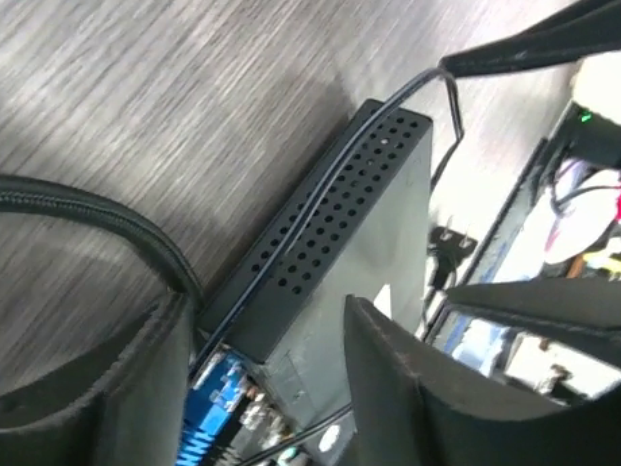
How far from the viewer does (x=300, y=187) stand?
0.18 metres

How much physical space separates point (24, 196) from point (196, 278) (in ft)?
0.21

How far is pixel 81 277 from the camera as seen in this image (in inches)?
4.64

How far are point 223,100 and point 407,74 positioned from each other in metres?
0.11

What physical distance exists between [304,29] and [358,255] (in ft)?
0.24

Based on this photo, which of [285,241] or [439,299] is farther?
[439,299]

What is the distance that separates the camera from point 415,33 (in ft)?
0.70

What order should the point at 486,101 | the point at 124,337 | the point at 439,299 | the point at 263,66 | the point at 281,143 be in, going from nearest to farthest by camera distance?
the point at 124,337 → the point at 263,66 → the point at 281,143 → the point at 486,101 → the point at 439,299

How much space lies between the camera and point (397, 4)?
0.629ft

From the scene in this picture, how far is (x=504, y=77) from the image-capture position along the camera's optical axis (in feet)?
1.14

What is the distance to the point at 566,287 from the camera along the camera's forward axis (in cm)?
21.1

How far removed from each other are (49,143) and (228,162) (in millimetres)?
56

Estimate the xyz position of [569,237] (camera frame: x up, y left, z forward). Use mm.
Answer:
(-8, -484, 1023)

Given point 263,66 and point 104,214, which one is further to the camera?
point 263,66

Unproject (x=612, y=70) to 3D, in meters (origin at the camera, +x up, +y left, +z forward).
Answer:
(0.151, -0.281, 0.510)

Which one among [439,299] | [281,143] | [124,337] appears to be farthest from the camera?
[439,299]

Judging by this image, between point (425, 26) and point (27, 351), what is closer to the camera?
point (27, 351)

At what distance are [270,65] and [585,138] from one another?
58.0 centimetres

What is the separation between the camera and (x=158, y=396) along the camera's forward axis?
10.4 cm

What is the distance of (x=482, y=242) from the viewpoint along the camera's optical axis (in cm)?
50.4

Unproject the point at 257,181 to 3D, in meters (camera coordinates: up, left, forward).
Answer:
(0.016, 0.016, 0.162)

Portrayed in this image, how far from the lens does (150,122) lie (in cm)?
11.8

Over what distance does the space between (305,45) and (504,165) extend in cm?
34.0
